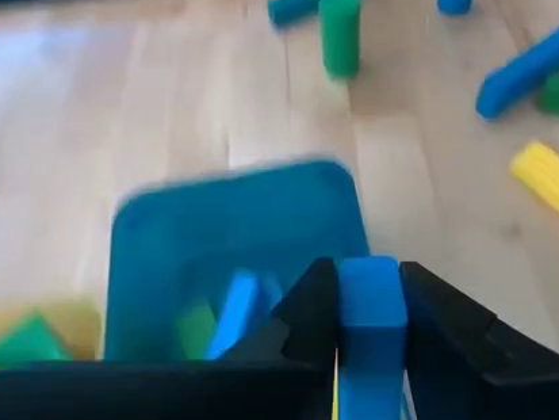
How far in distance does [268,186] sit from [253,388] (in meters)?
0.209

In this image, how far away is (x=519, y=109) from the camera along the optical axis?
1.005 feet

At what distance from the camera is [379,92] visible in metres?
0.335

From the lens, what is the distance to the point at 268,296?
0.802 ft

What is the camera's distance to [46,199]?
0.335 meters

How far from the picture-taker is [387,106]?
0.327m

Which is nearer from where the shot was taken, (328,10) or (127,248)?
(127,248)

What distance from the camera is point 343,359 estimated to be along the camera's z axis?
0.086 meters

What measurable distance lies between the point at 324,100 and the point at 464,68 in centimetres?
11.5

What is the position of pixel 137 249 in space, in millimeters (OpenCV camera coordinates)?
(-75, 21, 242)

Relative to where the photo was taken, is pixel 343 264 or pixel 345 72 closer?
pixel 343 264

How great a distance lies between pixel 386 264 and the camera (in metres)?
0.098

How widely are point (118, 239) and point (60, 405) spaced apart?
0.204 m

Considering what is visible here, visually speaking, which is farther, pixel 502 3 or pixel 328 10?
pixel 502 3

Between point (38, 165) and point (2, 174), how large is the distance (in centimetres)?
2.8

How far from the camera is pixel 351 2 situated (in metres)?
0.302

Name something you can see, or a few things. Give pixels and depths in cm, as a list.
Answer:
- blue block (371, 313): 8.5 cm

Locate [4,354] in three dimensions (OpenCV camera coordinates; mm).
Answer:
(-126, 67, 212)
